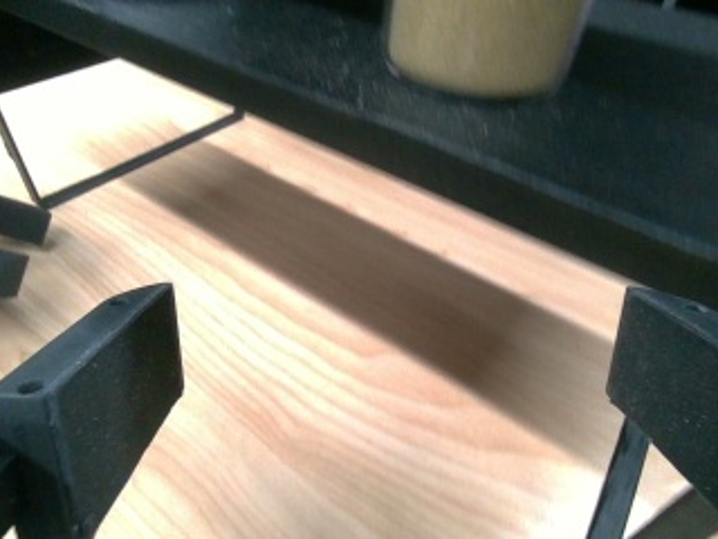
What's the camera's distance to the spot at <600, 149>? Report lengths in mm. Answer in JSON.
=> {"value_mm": 125}
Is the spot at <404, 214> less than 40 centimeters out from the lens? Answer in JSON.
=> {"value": true}
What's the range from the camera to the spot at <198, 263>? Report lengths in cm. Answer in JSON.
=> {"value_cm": 25.8}
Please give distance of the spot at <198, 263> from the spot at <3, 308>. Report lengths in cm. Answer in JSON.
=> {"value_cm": 9.2}
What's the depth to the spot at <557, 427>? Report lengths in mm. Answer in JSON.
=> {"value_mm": 199}
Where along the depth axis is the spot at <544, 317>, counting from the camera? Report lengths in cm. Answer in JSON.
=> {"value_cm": 24.3}
